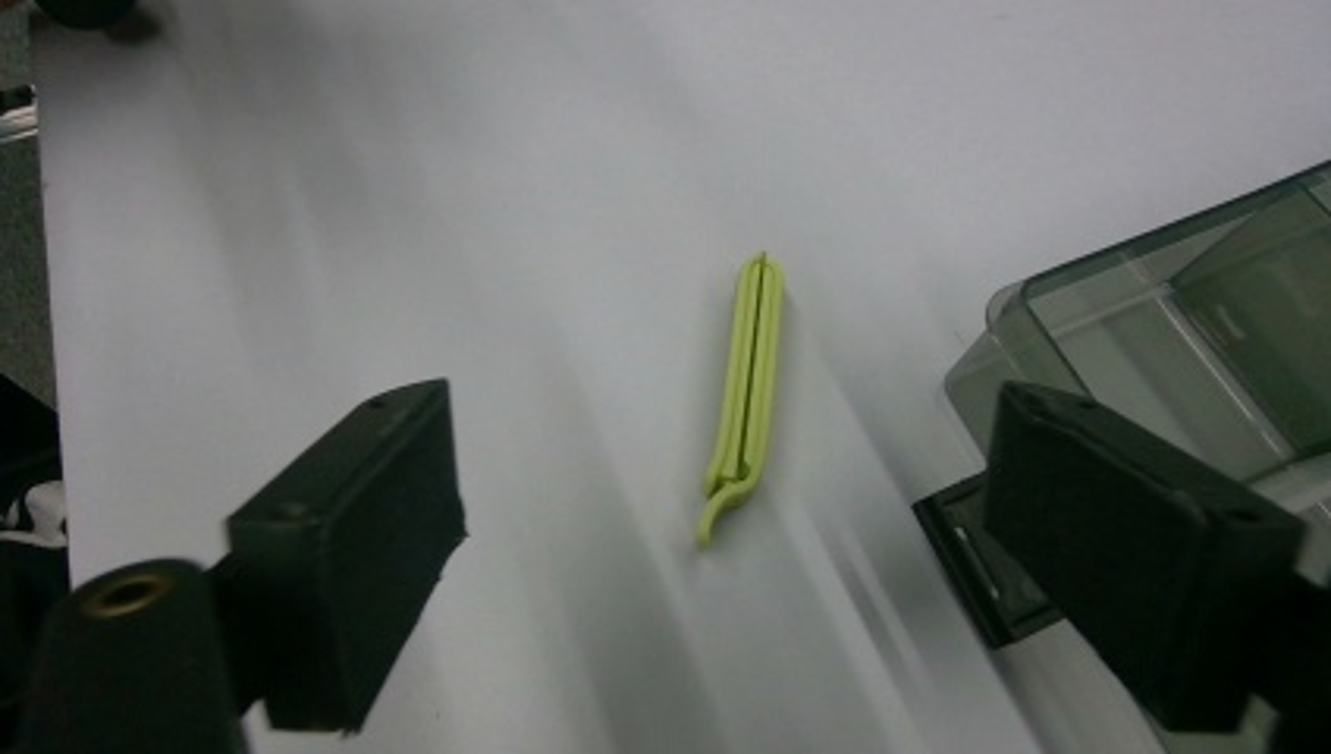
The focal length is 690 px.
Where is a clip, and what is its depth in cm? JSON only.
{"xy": [745, 391], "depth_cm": 14.2}
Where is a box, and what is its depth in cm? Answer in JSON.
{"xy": [1194, 331], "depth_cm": 15.8}
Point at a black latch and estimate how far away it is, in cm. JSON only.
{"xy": [984, 557], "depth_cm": 11.7}
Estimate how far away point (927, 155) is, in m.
0.18
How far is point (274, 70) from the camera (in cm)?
19.3
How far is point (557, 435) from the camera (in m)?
0.15
